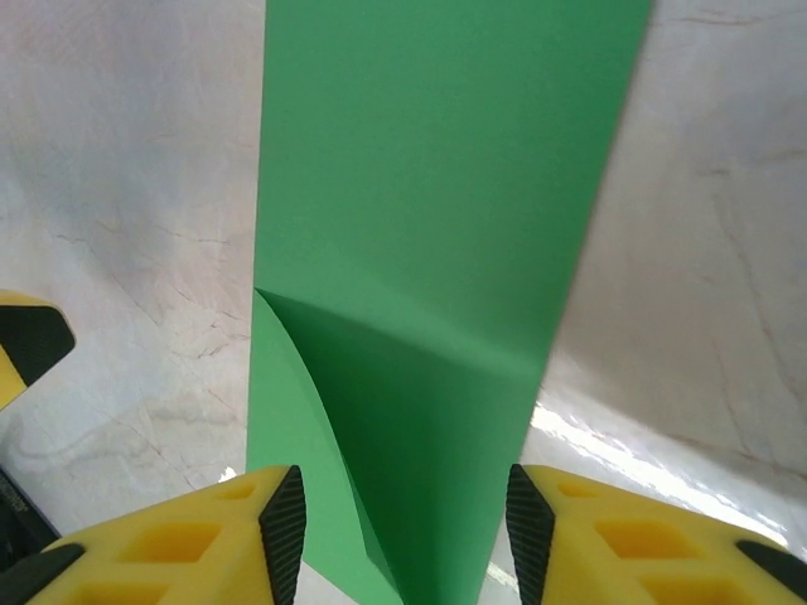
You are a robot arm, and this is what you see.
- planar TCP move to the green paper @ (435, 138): right 1 cm / up 6 cm
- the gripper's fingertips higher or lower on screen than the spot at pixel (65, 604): higher
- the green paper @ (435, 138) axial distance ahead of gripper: 5 cm
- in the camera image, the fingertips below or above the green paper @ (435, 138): below
